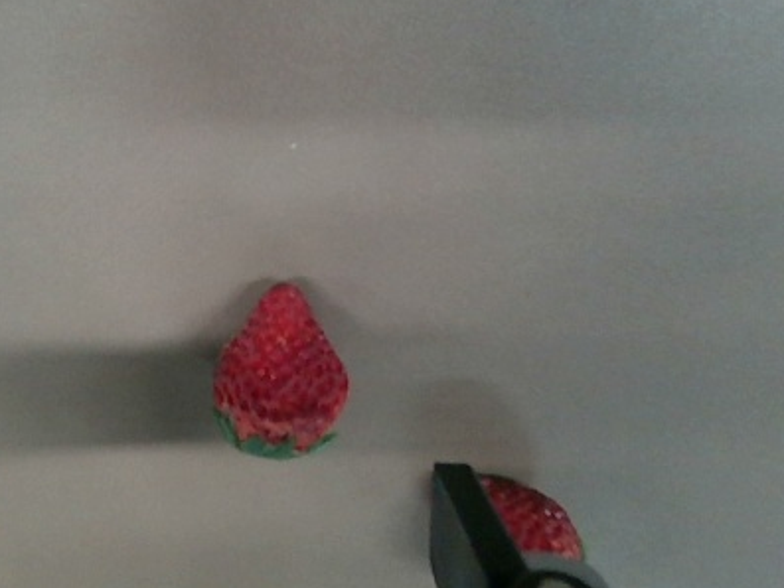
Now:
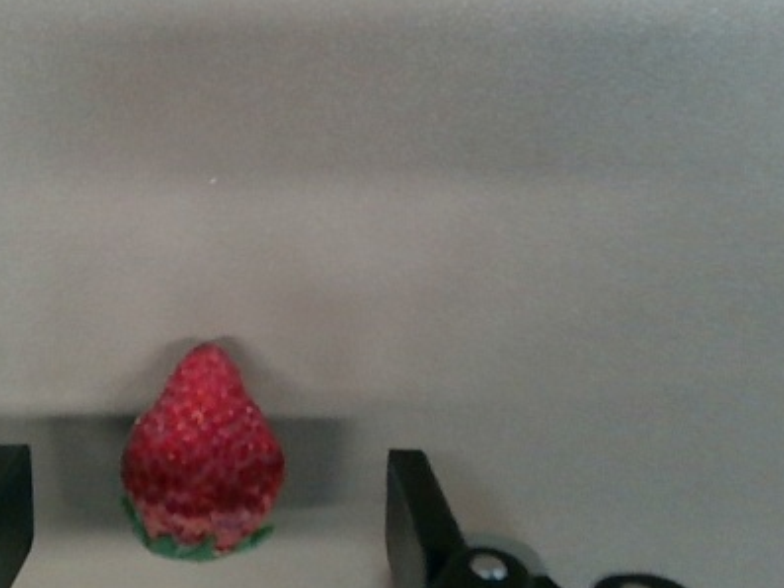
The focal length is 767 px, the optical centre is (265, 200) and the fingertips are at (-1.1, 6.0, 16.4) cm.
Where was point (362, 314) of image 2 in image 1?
[412, 258]
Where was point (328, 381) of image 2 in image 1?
[383, 315]
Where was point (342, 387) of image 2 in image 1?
[394, 320]
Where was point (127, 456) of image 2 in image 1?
[220, 373]
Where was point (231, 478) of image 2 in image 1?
[311, 390]
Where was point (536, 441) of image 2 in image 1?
[553, 370]
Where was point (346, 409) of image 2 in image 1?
[396, 338]
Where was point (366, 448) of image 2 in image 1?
[412, 373]
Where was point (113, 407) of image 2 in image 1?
[201, 334]
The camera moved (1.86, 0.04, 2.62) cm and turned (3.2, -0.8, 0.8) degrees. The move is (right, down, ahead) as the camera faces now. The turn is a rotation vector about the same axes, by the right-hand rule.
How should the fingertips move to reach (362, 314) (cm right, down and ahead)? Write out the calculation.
Same point in image 1: (412, 258)
Lens distortion: small
With the camera's turn undone = (412, 258) rotated by (-3.2, 0.8, -0.8) degrees = (425, 299)
Parallax in x = 425 − 362 = 63 px
Pixels from centre = 425 − 265 = 160 px
Depth = (focal length × move right − pixels from centre × move ahead) / parallax = (767 × 1.86 − 160 × 2.62) / 63 = (1426.62 − 419.2) / 63 = 1007.42 / 63 = 16.0 cm
Right of the camera = (x − centre x) × depth / focal length = (362 − 265) × 16.0 / 767 = 2.0 cm
Down from the camera = (y − centre y) × depth / focal length = (314 − 200) × 16.0 / 767 = 2.4 cm
Offset = (right, down, depth) − fingertips = (2.0, 2.4, 16.0) − (-1.1, 6.0, 16.4) = (3.1, -3.6, -0.4) cm
Would the fingertips close on that exact spot? no
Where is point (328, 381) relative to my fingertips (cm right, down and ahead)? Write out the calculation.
Same point in image 1: (383, 315)
Lens distortion: small
With the camera's turn undone = (383, 315) rotated by (-3.2, 0.8, -0.8) degrees = (397, 358)
Parallax in x = 397 − 328 = 69 px
Pixels from centre = 397 − 265 = 132 px
Depth = (focal length × move right − pixels from centre × move ahead) / parallax = (767 × 1.86 − 132 × 2.62) / 69 = (1426.62 − 345.84) / 69 = 1080.78 / 69 = 15.7 cm
Right of the camera = (x − centre x) × depth / focal length = (328 − 265) × 15.7 / 767 = 1.3 cm
Down from the camera = (y − centre y) × depth / focal length = (381 − 200) × 15.7 / 767 = 3.7 cm
Offset = (right, down, depth) − fingertips = (1.3, 3.7, 15.7) − (-1.1, 6.0, 16.4) = (2.4, -2.3, -0.7) cm
Would the fingertips close on that exact spot? no
